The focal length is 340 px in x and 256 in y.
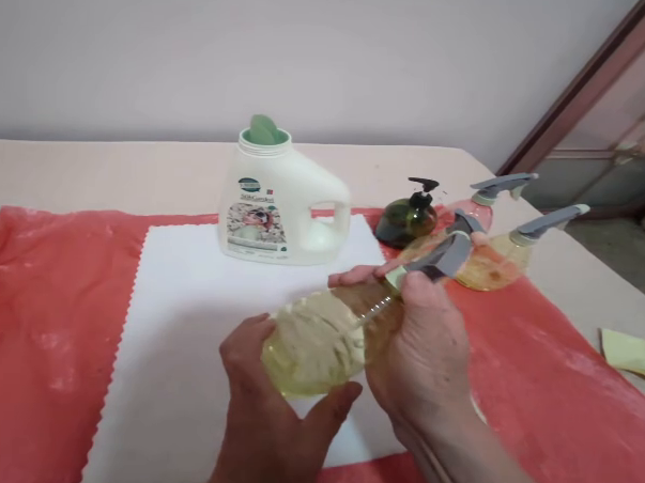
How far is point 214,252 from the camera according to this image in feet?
1.690

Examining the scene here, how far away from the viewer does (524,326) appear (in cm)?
52.8

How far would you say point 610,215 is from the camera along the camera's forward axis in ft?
5.257

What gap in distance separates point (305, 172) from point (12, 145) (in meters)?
0.597

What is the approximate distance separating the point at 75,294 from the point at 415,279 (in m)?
0.420

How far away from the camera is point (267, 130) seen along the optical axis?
1.082 feet

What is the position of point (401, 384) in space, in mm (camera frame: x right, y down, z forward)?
(46, 114, 248)

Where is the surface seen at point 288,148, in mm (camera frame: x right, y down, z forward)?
(-37, -134, 350)

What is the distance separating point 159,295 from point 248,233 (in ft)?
0.519

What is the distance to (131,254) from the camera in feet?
1.586

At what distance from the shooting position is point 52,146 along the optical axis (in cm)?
54.4

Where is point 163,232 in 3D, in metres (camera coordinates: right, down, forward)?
(-0.256, -0.018, 0.524)

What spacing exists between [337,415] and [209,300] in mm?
255

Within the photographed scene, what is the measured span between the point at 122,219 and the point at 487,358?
0.569 metres

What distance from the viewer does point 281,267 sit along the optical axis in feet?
1.716

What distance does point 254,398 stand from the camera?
244mm

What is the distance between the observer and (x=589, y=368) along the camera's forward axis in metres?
0.503
